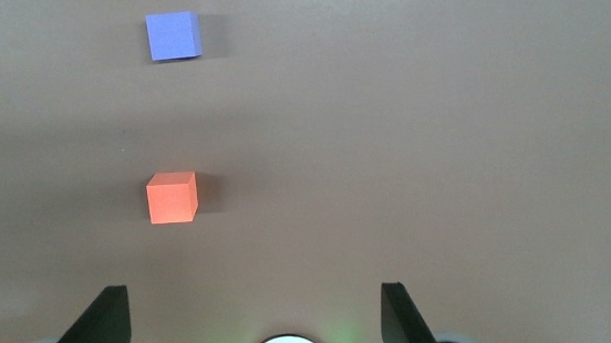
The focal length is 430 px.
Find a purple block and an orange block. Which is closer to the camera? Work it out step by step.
Purple block: at (173, 37), depth ~ 57.2 cm
Orange block: at (172, 197), depth ~ 62.9 cm
Comparison: 57.2 < 62.9
Answer: purple block
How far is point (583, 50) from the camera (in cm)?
64.4
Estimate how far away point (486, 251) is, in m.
0.723
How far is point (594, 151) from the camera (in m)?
0.683
